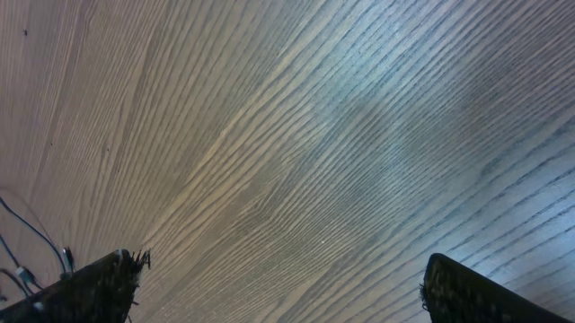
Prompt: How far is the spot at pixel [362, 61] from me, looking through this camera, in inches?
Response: 8.4 in

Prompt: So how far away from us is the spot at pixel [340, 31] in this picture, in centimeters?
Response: 21.5 cm

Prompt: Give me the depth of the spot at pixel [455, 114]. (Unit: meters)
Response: 0.197 m

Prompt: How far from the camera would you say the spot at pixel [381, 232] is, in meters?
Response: 0.243 m

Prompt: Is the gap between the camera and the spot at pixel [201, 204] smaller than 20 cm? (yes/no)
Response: no

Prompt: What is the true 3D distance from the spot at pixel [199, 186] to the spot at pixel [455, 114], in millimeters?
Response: 248 mm

